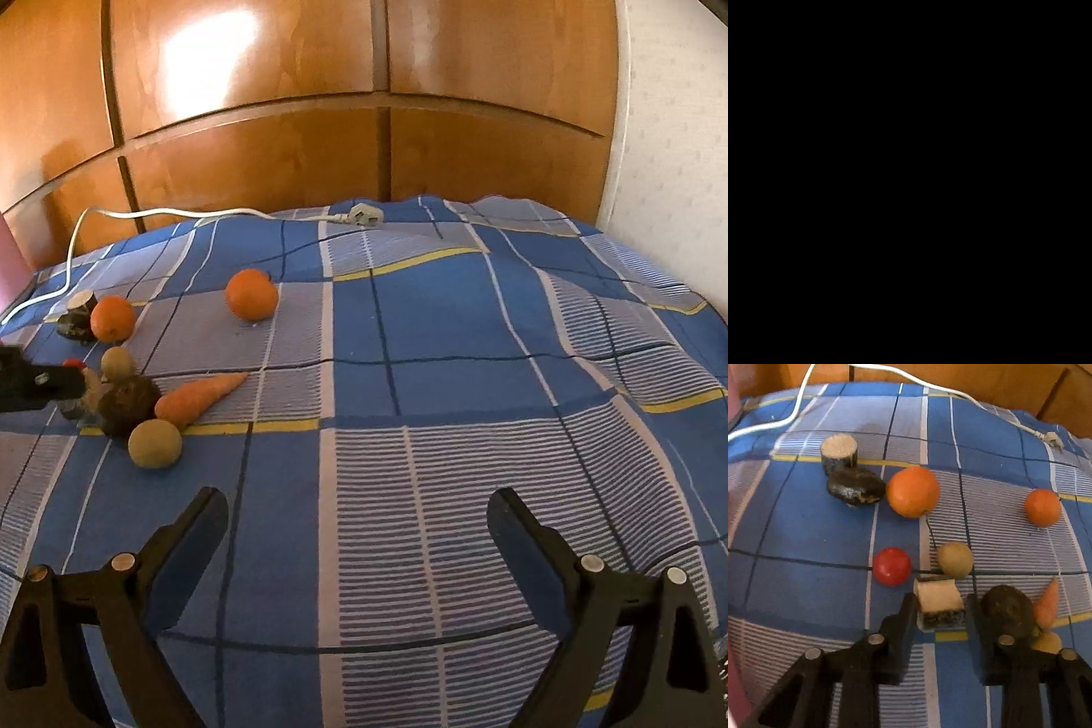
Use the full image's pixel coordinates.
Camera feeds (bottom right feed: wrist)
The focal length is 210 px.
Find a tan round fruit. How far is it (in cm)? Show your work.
Position in the image: (955, 560)
Edges: (937, 560), (973, 560)
Span in pixels = 973 - 937 = 36 px
Actual span: about 2.5 cm
Distance = focal length * actual span / span in pixels = 210 * 2.5 / 36 = 14.6 cm
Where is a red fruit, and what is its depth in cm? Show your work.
Position in the image: (892, 566)
Edges: (887, 547), (896, 586)
Span in pixels = sqrt((896 - 887)^2 + (586 - 547)^2) = 40 px
Actual span: about 2.5 cm
Distance = focal length * actual span / span in pixels = 210 * 2.5 / 40 = 13.1 cm
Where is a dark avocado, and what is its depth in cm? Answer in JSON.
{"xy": [1006, 610], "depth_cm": 12.6}
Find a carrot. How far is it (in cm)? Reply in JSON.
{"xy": [1048, 607], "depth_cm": 14.0}
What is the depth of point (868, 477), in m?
0.139
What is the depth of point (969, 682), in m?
0.117
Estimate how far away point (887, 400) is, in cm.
24.5
